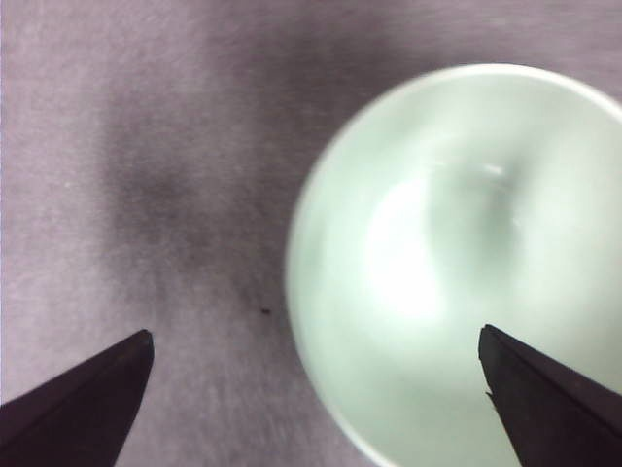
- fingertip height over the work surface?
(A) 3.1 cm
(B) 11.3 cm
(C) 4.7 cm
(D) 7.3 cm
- (D) 7.3 cm
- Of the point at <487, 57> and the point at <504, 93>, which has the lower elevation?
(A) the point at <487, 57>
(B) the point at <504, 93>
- (A) the point at <487, 57>
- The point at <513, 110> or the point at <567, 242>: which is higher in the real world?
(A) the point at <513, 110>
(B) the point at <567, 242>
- (A) the point at <513, 110>
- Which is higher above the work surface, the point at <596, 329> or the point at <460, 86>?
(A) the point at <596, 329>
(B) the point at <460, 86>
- (B) the point at <460, 86>
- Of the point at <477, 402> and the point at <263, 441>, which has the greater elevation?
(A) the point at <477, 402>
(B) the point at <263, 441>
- (A) the point at <477, 402>
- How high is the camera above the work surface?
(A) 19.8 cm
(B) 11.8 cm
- (A) 19.8 cm
